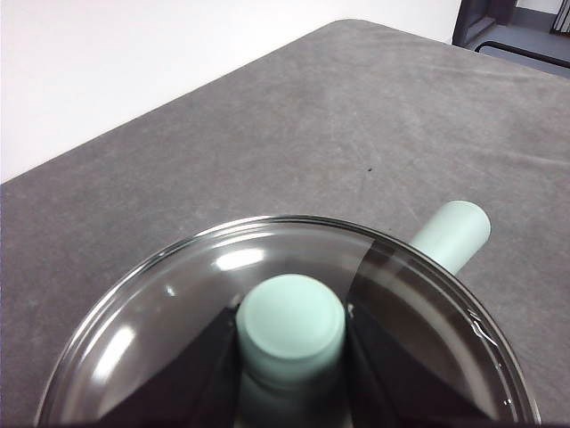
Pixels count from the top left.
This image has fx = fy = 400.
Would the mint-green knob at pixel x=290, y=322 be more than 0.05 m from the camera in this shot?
yes

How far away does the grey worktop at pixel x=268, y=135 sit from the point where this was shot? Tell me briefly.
Looks like 0.495 m.

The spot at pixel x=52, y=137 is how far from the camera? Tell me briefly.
It's roughly 0.453 m from the lens.

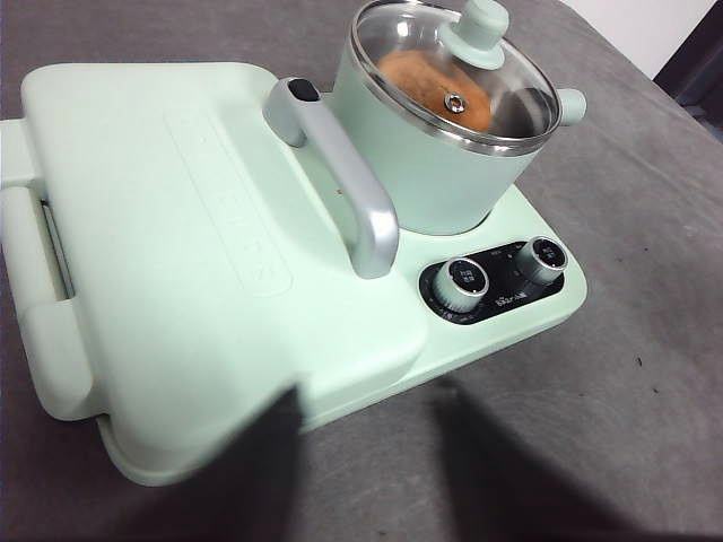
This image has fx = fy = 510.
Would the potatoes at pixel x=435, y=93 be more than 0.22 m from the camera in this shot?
yes

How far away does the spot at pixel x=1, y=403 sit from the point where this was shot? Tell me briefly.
Looks like 0.272 m.

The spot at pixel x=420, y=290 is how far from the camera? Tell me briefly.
It's roughly 0.342 m from the lens.

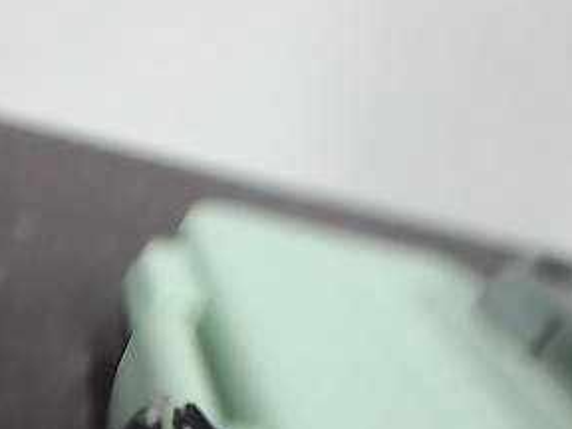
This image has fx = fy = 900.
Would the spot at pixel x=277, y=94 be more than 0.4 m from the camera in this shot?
yes

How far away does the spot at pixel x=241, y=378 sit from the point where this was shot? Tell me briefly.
Looks like 0.311 m.

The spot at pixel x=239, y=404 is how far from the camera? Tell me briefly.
It's roughly 0.302 m from the lens.

